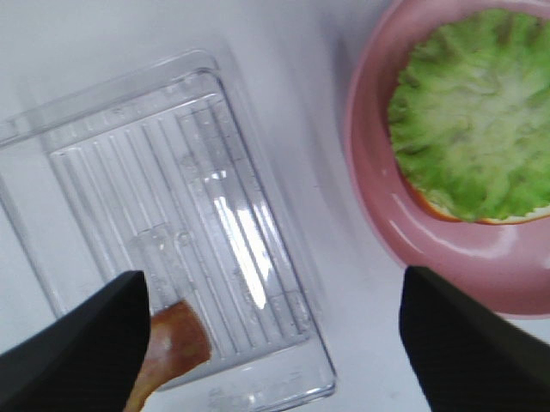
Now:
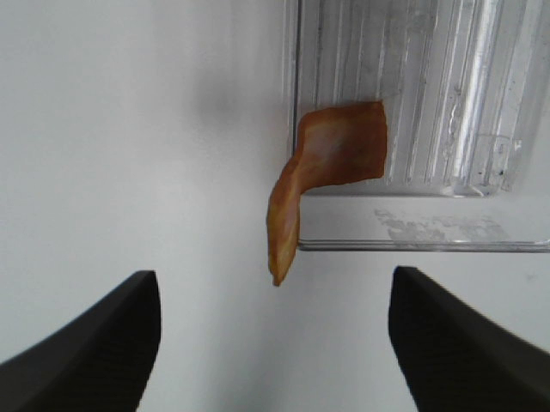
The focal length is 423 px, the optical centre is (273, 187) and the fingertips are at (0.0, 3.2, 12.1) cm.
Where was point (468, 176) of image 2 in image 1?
[284, 330]
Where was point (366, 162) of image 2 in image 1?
[192, 351]
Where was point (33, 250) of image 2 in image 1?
out of view
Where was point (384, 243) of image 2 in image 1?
out of view
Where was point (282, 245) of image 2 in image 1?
out of view
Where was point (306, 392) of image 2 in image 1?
out of view
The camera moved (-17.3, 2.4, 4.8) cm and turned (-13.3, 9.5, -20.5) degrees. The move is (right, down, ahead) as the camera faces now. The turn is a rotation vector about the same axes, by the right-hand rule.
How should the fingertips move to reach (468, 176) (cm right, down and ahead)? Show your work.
In image 1: (284, 330)
Lens distortion: small
Without the rotation = (284, 330) rotated by (13.3, -9.5, 20.5) degrees = (183, 213)
Parallax in x = 183 − 468 = -285 px
Pixels from centre = 183 − 273 = -90 px
Depth = (focal length × move right − pixels from centre × move ahead) ÷ parallax = (423 × (-17.3) − (-90) × 4.8) ÷ (-285) = (-7317.9 − (-432)) ÷ (-285) = -6885.9 ÷ (-285) = 24.2 cm
Right of the camera = (x − centre x) × depth ÷ focal length = (468 − 273) × 24.2 ÷ 423 = 11.2 cm
Down from the camera = (y − centre y) × depth ÷ focal length = (176 − 187) × 24.2 ÷ 423 = -0.6 cm
Offset = (right, down, depth) − fingertips = (11.2, -0.6, 24.2) − (0.0, 3.2, 12.1) = (11.2, -3.8, 12.1) cm
Between the fingers? no
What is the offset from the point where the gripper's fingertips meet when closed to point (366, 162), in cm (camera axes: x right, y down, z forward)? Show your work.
In image 1: (192, 351)
Lens distortion: small
Without the rotation = (192, 351) rotated by (13.3, -9.5, 20.5) degrees = (87, 203)
Parallax in x = 87 − 366 = -279 px
Pixels from centre = 87 − 273 = -186 px
Depth = (focal length × move right − pixels from centre × move ahead) ÷ parallax = (423 × (-17.3) − (-186) × 4.8) ÷ (-279) = (-7317.9 − (-892.8)) ÷ (-279) = -6425.1 ÷ (-279) = 23.0 cm
Right of the camera = (x − centre x) × depth ÷ focal length = (366 − 273) × 23.0 ÷ 423 = 5.1 cm
Down from the camera = (y − centre y) × depth ÷ focal length = (162 − 187) × 23.0 ÷ 423 = -1.4 cm
Offset = (right, down, depth) − fingertips = (5.1, -1.4, 23.0) − (0.0, 3.2, 12.1) = (5.1, -4.6, 10.9) cm
Between the fingers? no
